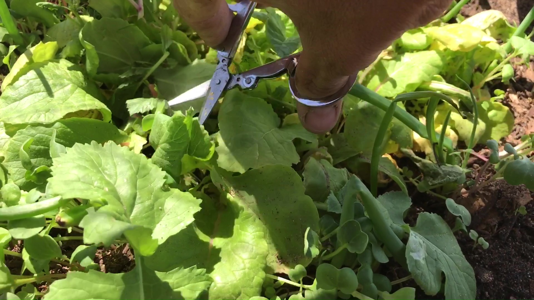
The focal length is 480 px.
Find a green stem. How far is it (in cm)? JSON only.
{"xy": [398, 112], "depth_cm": 27.8}
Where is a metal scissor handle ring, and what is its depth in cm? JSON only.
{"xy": [319, 100], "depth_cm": 23.6}
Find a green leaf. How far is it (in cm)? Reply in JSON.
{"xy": [123, 188], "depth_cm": 20.6}
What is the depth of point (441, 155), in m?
0.28
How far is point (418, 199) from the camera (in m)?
0.29
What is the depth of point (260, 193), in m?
0.25
